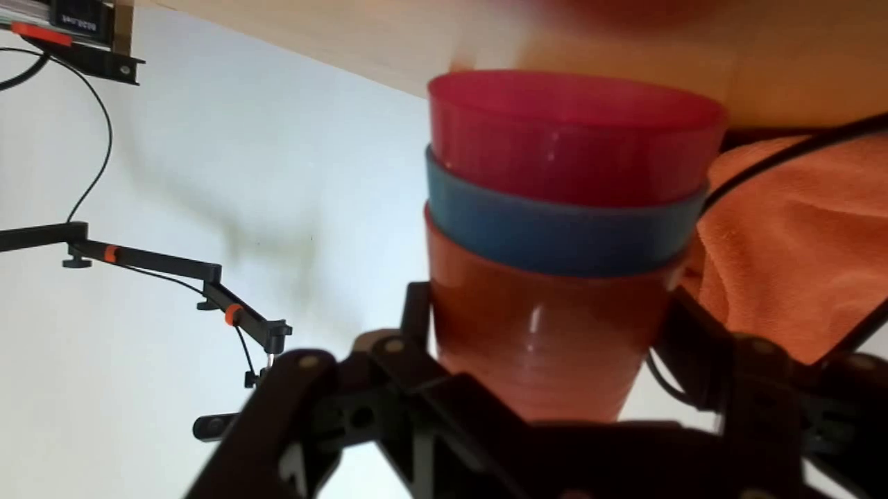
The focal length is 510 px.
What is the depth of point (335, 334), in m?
0.835
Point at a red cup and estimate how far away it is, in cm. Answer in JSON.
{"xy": [590, 141], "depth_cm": 9.9}
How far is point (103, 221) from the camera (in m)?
1.023
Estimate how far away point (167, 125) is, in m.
0.899
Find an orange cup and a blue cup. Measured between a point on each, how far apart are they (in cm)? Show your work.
Orange cup: pixel (550, 335), depth ≈ 12.3 cm
Blue cup: pixel (541, 236), depth ≈ 11.1 cm
Difference across the image ≈ 2.4 cm
Depth difference = 12.3 - 11.1 = 1.2 cm
Distance = sqrt(difference across the image^2 + depth difference^2) = sqrt(2.4^2 + 1.2^2) = 2.7 cm
